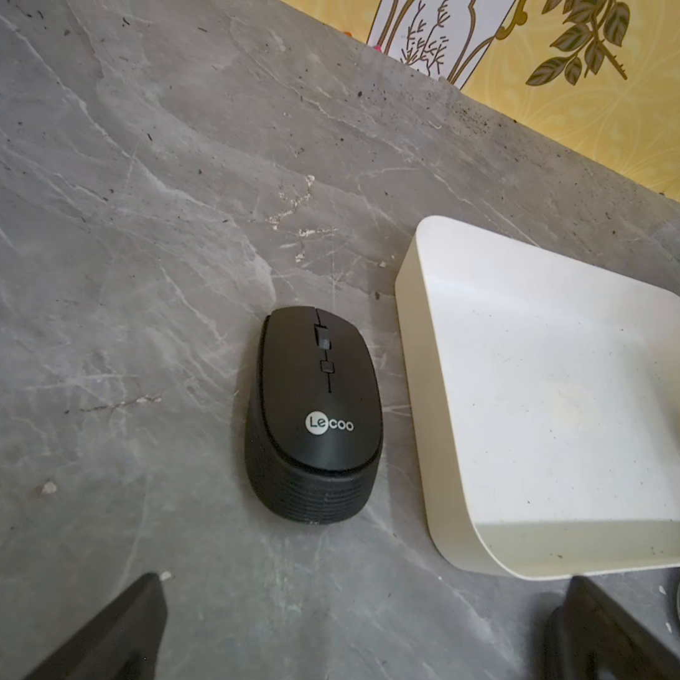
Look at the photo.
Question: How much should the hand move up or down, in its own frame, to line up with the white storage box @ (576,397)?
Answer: Down 6.4 cm

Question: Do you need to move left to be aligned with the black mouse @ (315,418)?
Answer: Yes

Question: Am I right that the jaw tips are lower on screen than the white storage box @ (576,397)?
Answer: Yes

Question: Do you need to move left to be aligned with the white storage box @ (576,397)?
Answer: No

